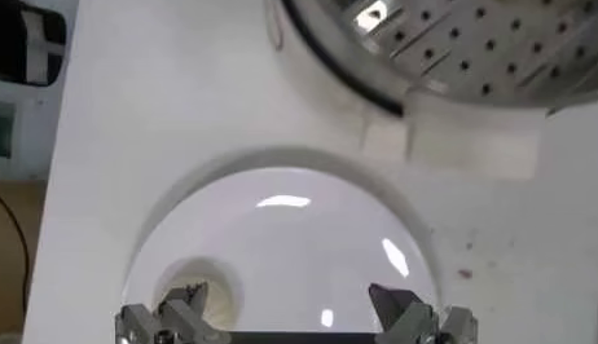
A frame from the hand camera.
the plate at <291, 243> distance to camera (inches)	16.9
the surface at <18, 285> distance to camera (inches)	40.1
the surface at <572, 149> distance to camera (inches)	18.8
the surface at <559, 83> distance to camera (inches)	12.7
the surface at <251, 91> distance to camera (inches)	17.5
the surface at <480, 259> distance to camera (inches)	18.0
